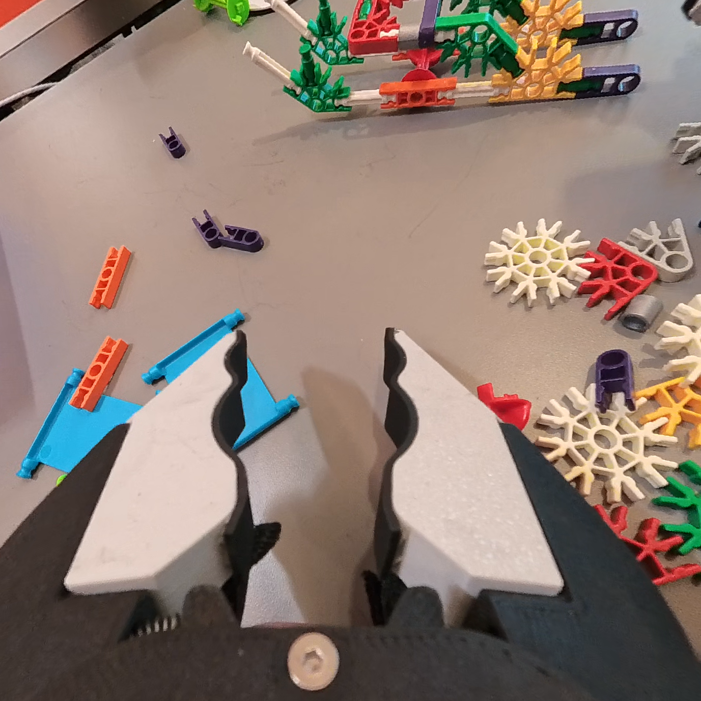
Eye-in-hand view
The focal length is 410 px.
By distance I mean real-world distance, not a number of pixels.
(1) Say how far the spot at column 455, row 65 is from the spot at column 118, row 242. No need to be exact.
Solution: Just about 199mm.
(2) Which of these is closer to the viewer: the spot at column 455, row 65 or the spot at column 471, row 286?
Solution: The spot at column 471, row 286.
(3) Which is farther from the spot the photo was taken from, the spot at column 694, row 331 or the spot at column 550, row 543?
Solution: My answer is the spot at column 694, row 331.
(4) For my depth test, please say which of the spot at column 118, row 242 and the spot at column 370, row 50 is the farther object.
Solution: My answer is the spot at column 118, row 242.
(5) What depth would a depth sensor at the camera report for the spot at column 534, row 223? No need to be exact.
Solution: I'd estimate 184mm.
